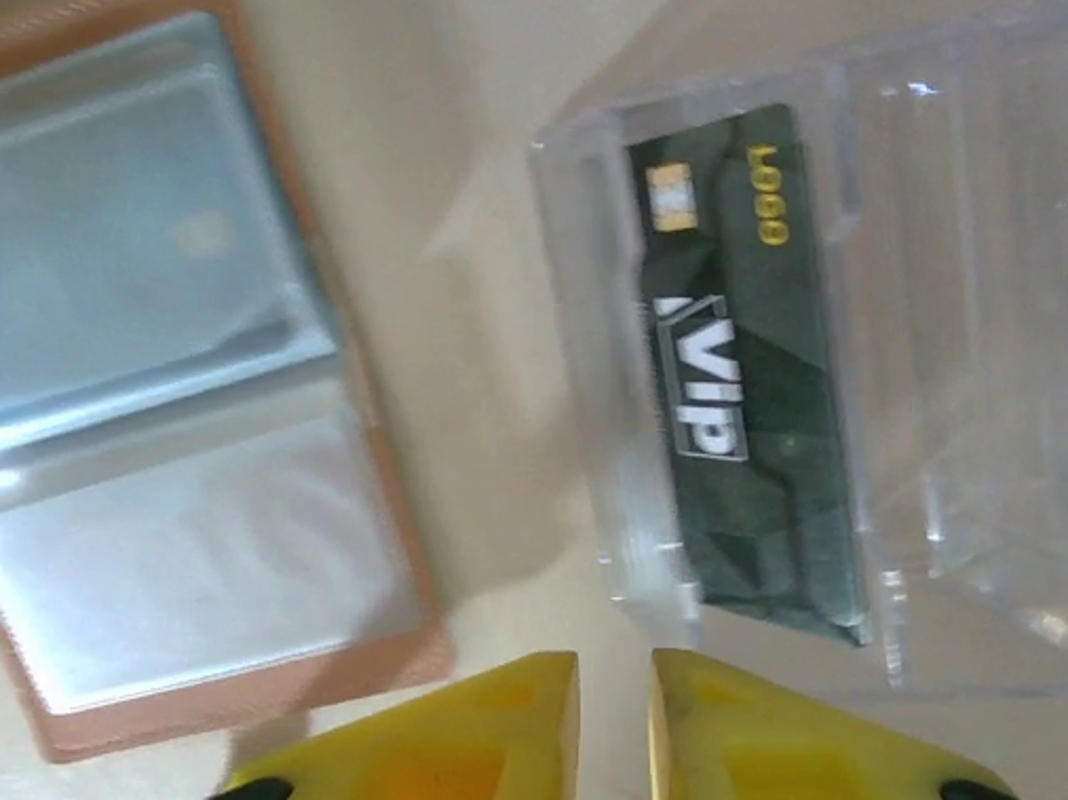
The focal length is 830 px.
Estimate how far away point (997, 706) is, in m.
0.188
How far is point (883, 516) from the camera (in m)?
0.179
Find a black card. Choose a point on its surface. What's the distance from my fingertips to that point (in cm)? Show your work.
Where the fingertips would meet: at (615, 691), depth ≈ 9.4 cm
Black card: at (746, 374), depth ≈ 14.1 cm
Forward = object depth − fingertip depth = 14.1 − 9.4 = 4.7 cm
Right of the fingertips ≈ 2.3 cm
Down from the fingertips ≈ -3.7 cm
Total distance = √(forward² + right² + down²) = √(4.7² + 2.3² + (-3.7)²) = 6.4 cm
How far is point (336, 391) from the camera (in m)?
0.181
